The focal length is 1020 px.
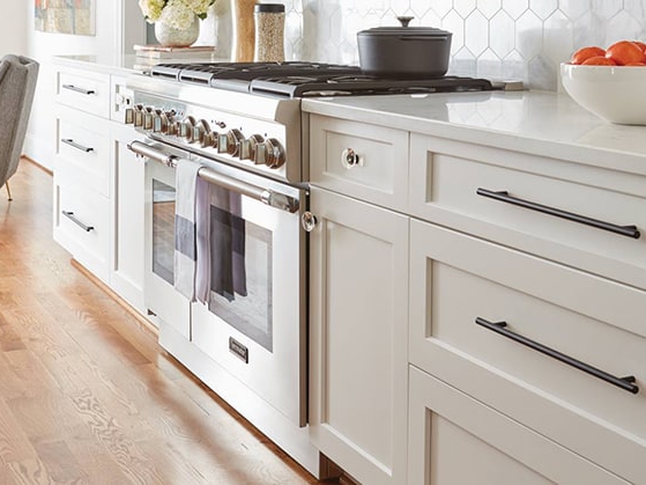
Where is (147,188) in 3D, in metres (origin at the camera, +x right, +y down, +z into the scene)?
(-0.59, -0.18, 3.40)

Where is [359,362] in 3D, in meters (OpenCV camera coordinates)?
(0.08, 0.25, 2.16)

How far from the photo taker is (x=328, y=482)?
2435 mm

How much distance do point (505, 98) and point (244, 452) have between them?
1097 millimetres

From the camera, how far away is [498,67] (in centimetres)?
270

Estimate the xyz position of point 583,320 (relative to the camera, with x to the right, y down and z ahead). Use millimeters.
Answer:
(385, 115, 1519)

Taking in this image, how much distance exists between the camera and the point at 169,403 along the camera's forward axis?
293cm

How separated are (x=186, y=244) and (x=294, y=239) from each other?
2.14 feet

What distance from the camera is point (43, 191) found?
6594 mm

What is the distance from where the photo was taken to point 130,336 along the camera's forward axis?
358 centimetres

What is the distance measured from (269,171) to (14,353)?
1417 mm

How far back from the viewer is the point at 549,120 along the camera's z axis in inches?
70.4

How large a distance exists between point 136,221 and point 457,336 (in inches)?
79.1

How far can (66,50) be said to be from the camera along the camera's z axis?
680 cm

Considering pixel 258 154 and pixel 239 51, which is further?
pixel 239 51

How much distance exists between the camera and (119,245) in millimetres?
3846

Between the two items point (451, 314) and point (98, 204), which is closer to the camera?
point (451, 314)

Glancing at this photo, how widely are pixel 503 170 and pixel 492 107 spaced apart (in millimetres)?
443

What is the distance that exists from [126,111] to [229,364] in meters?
1.06

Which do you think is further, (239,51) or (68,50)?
(68,50)

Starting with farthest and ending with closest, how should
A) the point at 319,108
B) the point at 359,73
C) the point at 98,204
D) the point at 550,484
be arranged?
the point at 98,204, the point at 359,73, the point at 319,108, the point at 550,484

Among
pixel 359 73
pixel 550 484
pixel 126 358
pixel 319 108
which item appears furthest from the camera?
pixel 126 358

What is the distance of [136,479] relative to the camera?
2.42m
